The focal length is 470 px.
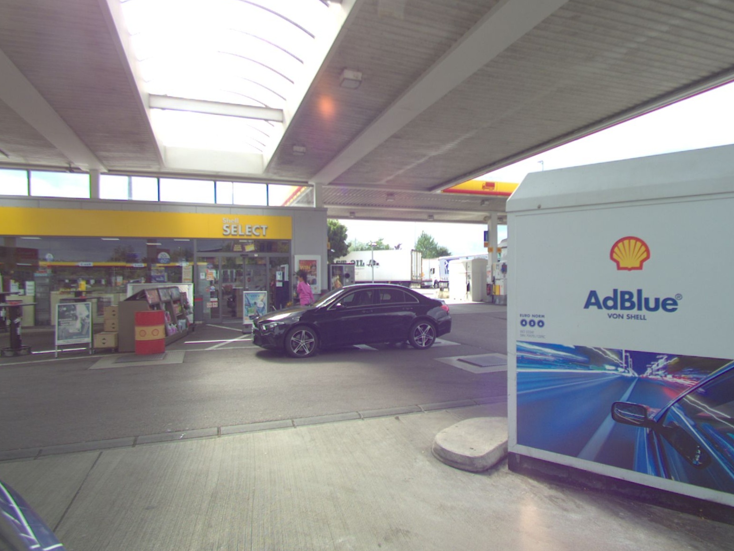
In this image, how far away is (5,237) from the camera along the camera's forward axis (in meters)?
14.4

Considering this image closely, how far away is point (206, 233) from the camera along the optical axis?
1610 cm

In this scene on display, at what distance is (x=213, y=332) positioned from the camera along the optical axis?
14.3 meters

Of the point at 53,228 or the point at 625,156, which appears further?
the point at 53,228

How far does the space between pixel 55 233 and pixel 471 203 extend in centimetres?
1694

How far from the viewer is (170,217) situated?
15.7 metres

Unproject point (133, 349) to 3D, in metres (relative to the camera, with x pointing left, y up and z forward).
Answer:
(5.09, -1.56, 10.54)

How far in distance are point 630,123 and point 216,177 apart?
15582 millimetres

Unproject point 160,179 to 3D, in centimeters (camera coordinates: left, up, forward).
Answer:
(693, 313, 1611)

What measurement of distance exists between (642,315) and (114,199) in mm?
16158

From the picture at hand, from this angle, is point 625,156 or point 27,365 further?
point 27,365

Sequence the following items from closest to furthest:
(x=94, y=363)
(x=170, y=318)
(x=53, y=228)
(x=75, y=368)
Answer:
(x=75, y=368), (x=94, y=363), (x=170, y=318), (x=53, y=228)

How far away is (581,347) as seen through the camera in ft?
34.2

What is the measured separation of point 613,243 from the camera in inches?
124

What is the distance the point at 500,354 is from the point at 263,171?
32.8ft

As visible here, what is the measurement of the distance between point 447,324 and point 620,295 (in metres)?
7.65

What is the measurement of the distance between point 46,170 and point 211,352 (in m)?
9.14

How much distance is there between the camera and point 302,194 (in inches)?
762

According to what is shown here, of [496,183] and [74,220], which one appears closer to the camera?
[74,220]

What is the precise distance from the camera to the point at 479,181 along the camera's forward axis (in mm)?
19922

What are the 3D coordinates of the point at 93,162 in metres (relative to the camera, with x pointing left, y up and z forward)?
(7.94, 3.20, 14.04)

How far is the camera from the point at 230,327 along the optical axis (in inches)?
607

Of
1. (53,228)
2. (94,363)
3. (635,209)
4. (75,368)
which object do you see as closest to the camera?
(635,209)
